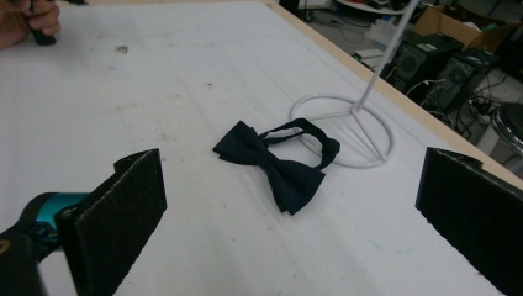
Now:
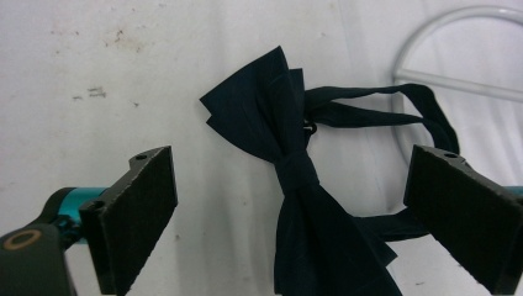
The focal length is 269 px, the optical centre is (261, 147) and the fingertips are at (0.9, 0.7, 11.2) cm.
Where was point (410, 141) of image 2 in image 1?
[308, 141]
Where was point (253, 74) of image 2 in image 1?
[233, 133]
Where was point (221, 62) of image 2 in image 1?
[214, 135]
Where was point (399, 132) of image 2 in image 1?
[302, 140]
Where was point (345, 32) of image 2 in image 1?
[264, 114]
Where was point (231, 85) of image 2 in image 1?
[225, 140]
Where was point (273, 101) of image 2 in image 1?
[247, 137]
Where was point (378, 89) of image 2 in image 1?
[285, 126]
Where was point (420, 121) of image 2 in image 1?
[306, 130]
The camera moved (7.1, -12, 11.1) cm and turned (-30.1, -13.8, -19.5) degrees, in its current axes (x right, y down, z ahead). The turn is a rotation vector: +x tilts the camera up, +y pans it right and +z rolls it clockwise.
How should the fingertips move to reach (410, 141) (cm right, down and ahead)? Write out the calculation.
Match in image 1: (308, 141)
Lens distortion: small
Without the rotation = (308, 141) rotated by (30.1, 13.8, 19.5) degrees = (420, 13)
Parallax in y = 13 − 141 = -128 px
Pixels from centre = 13 − 147 = -134 px
Depth = (focal length × move down − pixels from centre × move ahead) ÷ parallax = (269 × (-12) − (-134) × 11.1) ÷ (-128) = (-3228 − (-1487.4)) ÷ (-128) = -1740.6 ÷ (-128) = 13.6 cm
Right of the camera = (x − centre x) × depth ÷ focal length = (410 − 261) × 13.6 ÷ 269 = 7.5 cm
Down from the camera = (y − centre y) × depth ÷ focal length = (141 − 147) × 13.6 ÷ 269 = -0.3 cm
Offset = (right, down, depth) − fingertips = (7.5, -0.3, 13.6) − (0.9, 0.7, 11.2) = (6.6, -1.0, 2.4) cm
Between the fingers? no
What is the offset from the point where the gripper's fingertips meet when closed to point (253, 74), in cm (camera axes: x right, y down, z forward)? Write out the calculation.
Match in image 1: (233, 133)
Lens distortion: small
Without the rotation = (233, 133) rotated by (30.1, 13.8, 19.5) degrees = (335, -25)
Parallax in y = -25 − 74 = -99 px
Pixels from centre = -25 − 147 = -172 px
Depth = (focal length × move down − pixels from centre × move ahead) ÷ parallax = (269 × (-12) − (-172) × 11.1) ÷ (-99) = (-3228 − (-1909.2)) ÷ (-99) = -1318.8 ÷ (-99) = 13.3 cm
Right of the camera = (x − centre x) × depth ÷ focal length = (253 − 261) × 13.3 ÷ 269 = -0.4 cm
Down from the camera = (y − centre y) × depth ÷ focal length = (74 − 147) × 13.3 ÷ 269 = -3.6 cm
Offset = (right, down, depth) − fingertips = (-0.4, -3.6, 13.3) − (0.9, 0.7, 11.2) = (-1.3, -4.3, 2.1) cm
Between the fingers? no
